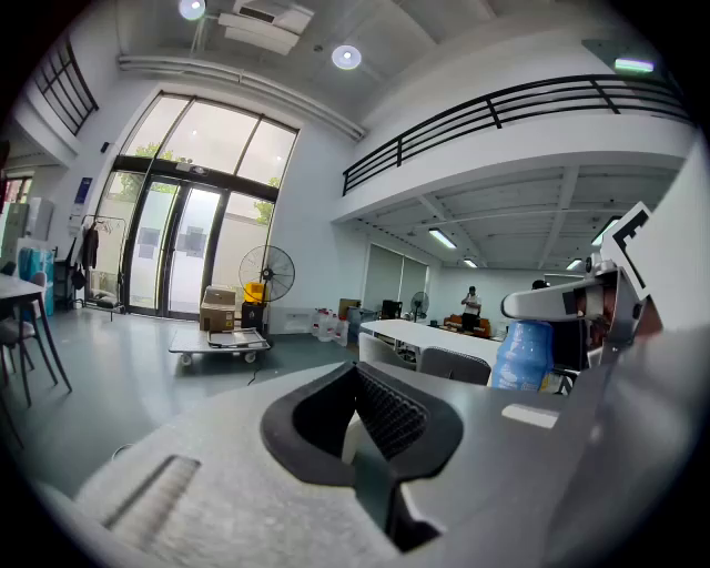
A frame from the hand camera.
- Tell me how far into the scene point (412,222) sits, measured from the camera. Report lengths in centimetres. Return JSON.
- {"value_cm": 361.8}
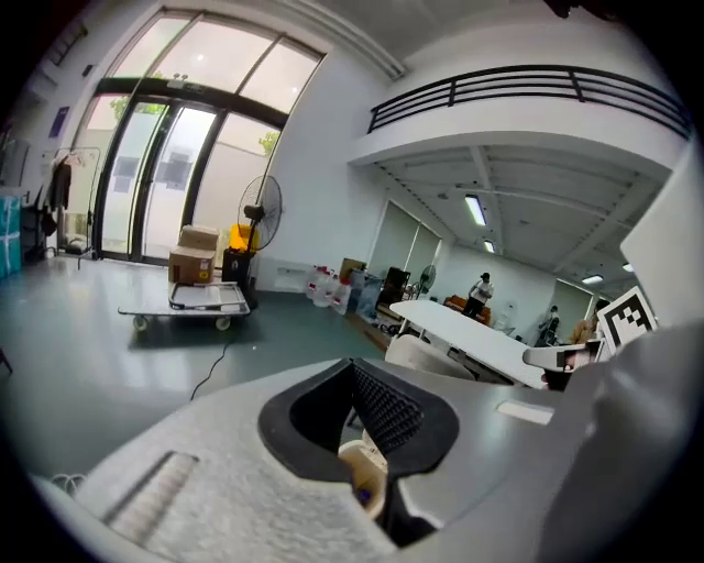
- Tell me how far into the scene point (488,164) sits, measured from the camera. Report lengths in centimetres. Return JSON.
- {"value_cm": 153.1}
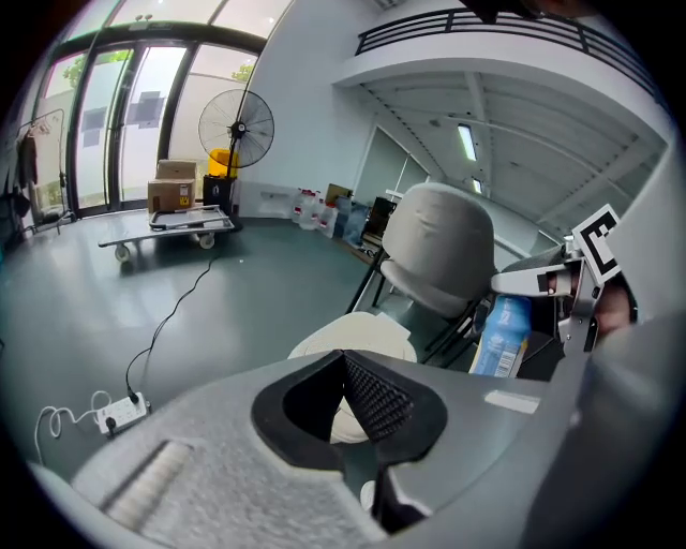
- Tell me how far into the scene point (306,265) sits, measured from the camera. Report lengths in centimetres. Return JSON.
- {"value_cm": 142.9}
